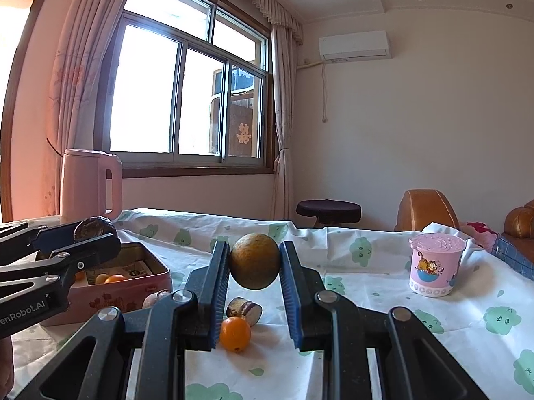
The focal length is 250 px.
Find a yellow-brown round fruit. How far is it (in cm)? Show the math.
Position in the image: (254, 262)
Edges: (254, 233), (254, 289)
Apparent size = 289 − 233 = 56 px
True size ≈ 2.6 cm
Depth = focal length × true size / apparent size = 250 × 2.6 / 56 = 11.6 cm
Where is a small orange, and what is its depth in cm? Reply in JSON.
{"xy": [236, 330], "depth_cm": 22.2}
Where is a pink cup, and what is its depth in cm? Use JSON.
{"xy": [437, 253], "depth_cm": 28.4}
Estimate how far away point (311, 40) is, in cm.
259.6
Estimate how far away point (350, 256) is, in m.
0.430
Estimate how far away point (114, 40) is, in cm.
113.4
